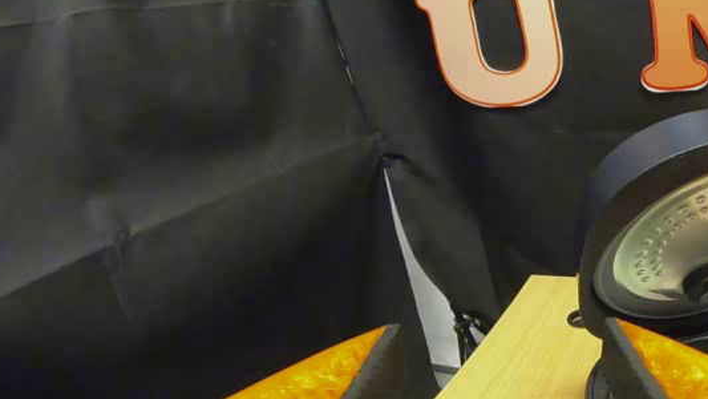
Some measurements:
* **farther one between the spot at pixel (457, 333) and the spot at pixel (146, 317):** the spot at pixel (457, 333)
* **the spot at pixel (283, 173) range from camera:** 85.9 cm
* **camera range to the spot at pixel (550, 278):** 74.1 cm
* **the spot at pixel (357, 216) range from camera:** 101.2 cm
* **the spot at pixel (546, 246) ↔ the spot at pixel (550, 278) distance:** 16.9 cm
